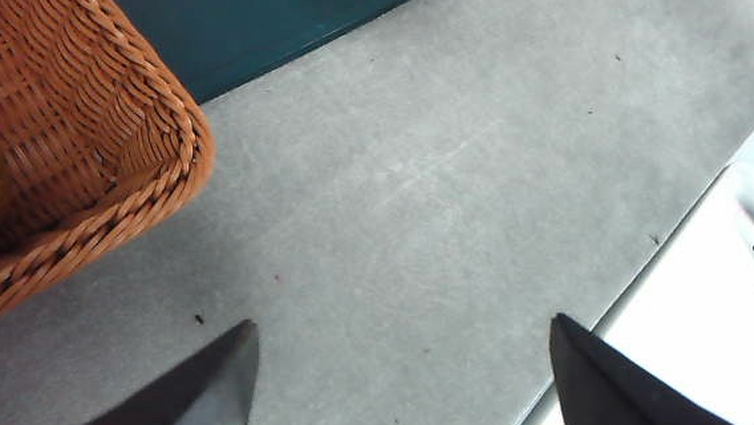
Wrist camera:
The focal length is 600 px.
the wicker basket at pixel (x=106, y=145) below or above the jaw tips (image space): above
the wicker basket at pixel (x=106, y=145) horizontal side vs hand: left
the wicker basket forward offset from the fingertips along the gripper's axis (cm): 17.5
